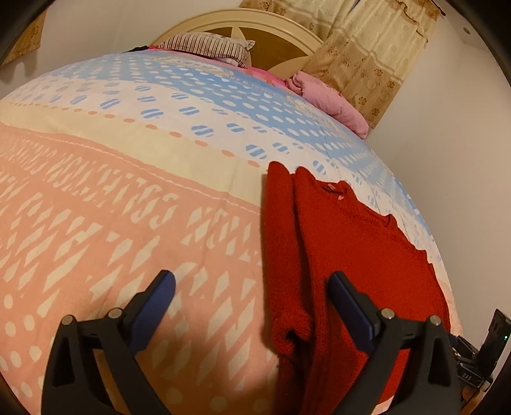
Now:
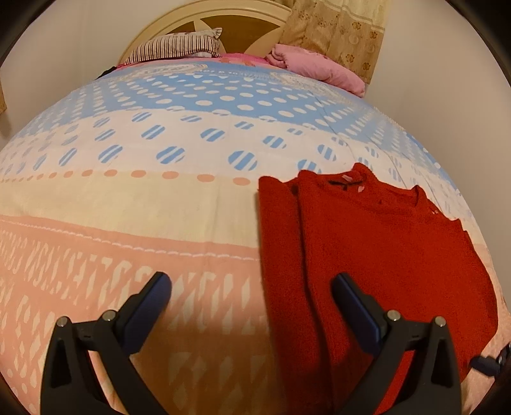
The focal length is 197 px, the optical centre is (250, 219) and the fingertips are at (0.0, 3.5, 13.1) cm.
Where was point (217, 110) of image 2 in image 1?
[239, 112]
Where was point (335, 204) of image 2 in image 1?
[321, 199]
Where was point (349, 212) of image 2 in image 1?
[329, 206]
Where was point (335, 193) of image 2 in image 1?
[321, 192]
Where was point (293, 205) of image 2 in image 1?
[291, 186]
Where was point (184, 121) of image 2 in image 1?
[214, 111]
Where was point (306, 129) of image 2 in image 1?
[306, 147]
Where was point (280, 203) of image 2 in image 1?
[282, 183]
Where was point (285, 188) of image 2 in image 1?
[286, 174]
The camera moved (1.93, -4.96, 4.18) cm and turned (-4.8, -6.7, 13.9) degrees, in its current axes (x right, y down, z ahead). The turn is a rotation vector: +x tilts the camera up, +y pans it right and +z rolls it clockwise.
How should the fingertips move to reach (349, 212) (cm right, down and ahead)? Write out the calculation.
Same point in image 1: (329, 206)
Lens distortion: small
Without the rotation = (329, 206) rotated by (4.8, 6.7, -13.9) degrees = (350, 165)
Disparity in y = 165 - 212 = -47 px
Pixels from centre = 165 - 219 = -54 px
Depth = (focal length * move down - pixels from centre * move ahead) / disparity = (197 * (-4.96) - (-54) * 4.18) / (-47) = (-977.12 - (-225.72)) / (-47) = -751.4 / (-47) = 16.0 cm
Right of the camera: about 8.9 cm
Down from the camera: about -0.6 cm
From the fingertips = (right, down, depth) - fingertips = (8.9, -0.6, 16.0) - (0.0, 3.5, 13.1) = (8.9, -4.1, 2.9) cm
If I closed now, would that point be between the fingertips? no
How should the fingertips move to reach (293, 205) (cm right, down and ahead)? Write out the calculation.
Same point in image 1: (291, 186)
Lens distortion: small
Without the rotation = (291, 186) rotated by (4.8, 6.7, -13.9) degrees = (305, 155)
Disparity in y = 155 - 205 = -50 px
Pixels from centre = 155 - 219 = -64 px
Depth = (focal length * move down - pixels from centre * move ahead) / disparity = (197 * (-4.96) - (-64) * 4.18) / (-50) = (-977.12 - (-267.52)) / (-50) = -709.6 / (-50) = 14.2 cm
Right of the camera = (x - centre x) * depth / focal length = (293 - 250) * 14.2 / 197 = 3.1 cm
Down from the camera = (y - centre y) * depth / focal length = (205 - 219) * 14.2 / 197 = -1.0 cm
From the fingertips = (right, down, depth) - fingertips = (3.1, -1.0, 14.2) - (0.0, 3.5, 13.1) = (3.1, -4.5, 1.1) cm
If I closed now, would that point be between the fingertips? no
